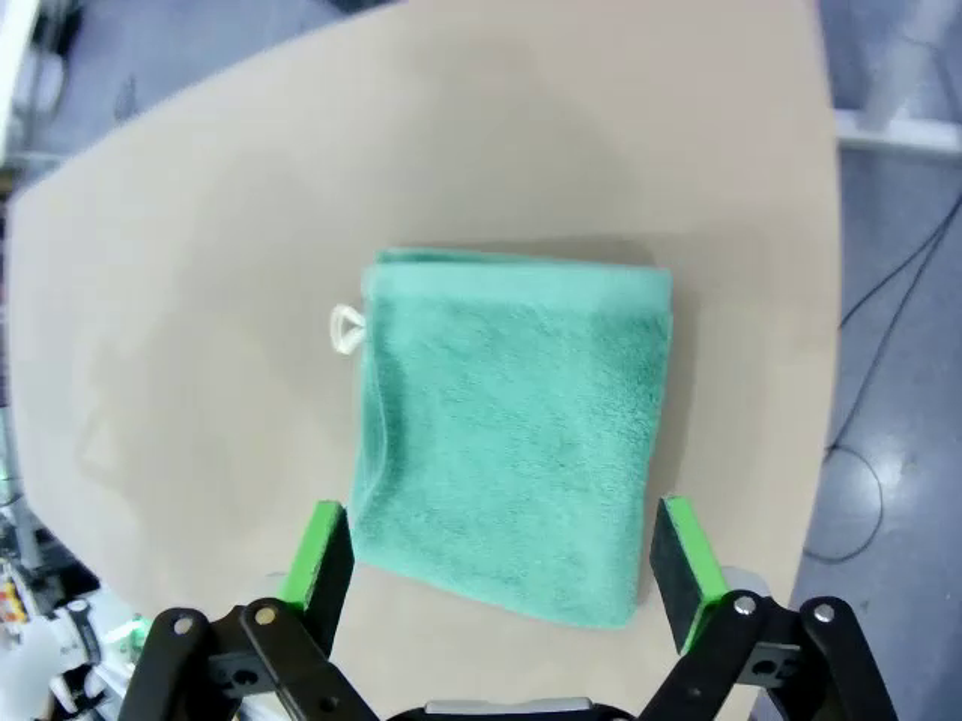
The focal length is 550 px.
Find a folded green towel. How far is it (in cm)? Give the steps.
Position in the image: (520, 428)
Opposite edges: (492, 603), (522, 257)
Span in the image = sqrt((522 - 492)**2 + (603 - 257)**2) = 347 px
Physical span ~ 18.4 cm
Distance = focal length * physical span / span in the image = 550 * 18.4 / 347 = 29.2 cm
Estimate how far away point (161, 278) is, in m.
0.450
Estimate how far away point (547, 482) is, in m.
0.268
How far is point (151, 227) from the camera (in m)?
0.456
